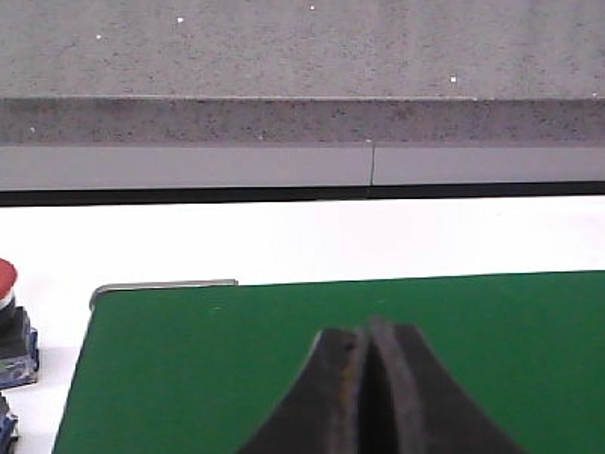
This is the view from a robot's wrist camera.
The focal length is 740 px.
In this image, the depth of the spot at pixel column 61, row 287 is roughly 531mm.
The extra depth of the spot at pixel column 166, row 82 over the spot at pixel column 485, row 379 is 209mm.
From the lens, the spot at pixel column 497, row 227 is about 585mm away.
